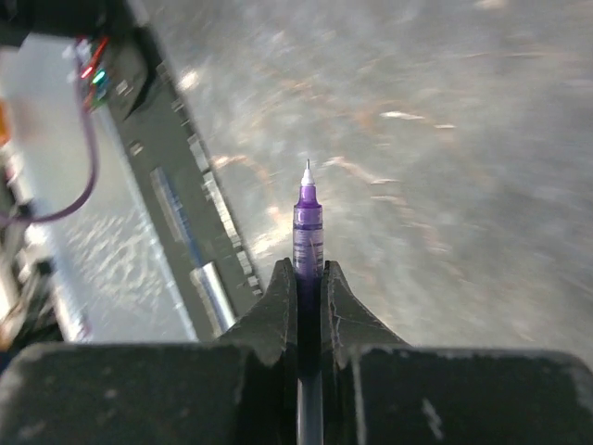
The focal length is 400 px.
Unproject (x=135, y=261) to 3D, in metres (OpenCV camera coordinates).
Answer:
(-0.170, 0.042, 0.434)

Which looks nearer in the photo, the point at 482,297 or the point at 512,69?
the point at 512,69

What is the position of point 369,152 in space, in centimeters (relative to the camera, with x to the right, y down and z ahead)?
(3.7, -3.6, 20.3)

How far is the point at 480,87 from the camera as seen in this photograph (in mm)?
158

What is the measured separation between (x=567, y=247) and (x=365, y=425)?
0.496 feet

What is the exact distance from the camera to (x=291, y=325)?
8.8cm

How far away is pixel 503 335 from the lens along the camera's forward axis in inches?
6.70

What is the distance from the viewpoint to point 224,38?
26.6 cm

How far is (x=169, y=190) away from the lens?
0.353m

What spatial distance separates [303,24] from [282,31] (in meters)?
0.017

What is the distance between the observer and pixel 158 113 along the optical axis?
1.118 feet

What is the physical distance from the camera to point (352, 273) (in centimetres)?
22.6

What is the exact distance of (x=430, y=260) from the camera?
7.44 inches

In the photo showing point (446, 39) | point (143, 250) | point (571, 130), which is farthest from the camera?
point (143, 250)

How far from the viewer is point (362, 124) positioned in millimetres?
202

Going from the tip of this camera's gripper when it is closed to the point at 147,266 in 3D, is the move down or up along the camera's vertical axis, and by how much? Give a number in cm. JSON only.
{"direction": "down", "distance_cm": 2.8}

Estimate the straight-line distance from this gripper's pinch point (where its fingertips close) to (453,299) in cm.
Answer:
7.9

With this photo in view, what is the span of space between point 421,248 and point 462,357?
0.165 metres

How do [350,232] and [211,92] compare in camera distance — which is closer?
[350,232]

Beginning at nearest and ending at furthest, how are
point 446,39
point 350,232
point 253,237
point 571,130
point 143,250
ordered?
point 571,130, point 446,39, point 350,232, point 253,237, point 143,250

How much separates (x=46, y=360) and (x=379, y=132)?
0.181 metres

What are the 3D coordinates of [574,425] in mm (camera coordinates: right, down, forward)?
(21, 16, 29)

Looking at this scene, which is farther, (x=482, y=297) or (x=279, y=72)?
(x=279, y=72)

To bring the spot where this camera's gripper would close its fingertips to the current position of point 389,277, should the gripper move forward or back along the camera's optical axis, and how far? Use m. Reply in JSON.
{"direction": "forward", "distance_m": 0.058}

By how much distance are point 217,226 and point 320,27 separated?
167 mm

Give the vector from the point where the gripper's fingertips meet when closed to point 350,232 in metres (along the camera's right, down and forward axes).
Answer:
(0.024, -0.012, 0.072)

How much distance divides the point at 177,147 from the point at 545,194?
0.270 m
